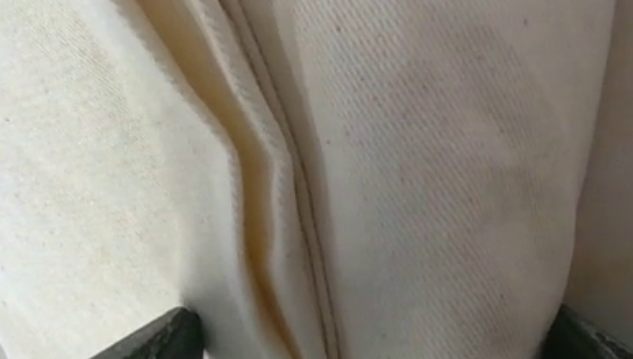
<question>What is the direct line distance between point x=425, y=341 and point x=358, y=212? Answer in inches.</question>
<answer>Just about 0.9 in.</answer>
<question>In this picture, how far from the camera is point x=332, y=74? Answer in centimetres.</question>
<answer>It's roughly 11.7 cm from the lens.</answer>
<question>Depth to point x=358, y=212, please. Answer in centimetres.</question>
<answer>It's about 11.7 cm away.</answer>
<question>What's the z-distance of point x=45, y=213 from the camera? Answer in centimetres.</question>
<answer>That's 20.3 cm.</answer>
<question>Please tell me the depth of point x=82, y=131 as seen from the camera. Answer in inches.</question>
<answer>7.0 in or so.</answer>
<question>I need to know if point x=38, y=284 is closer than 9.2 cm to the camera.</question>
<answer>nope</answer>
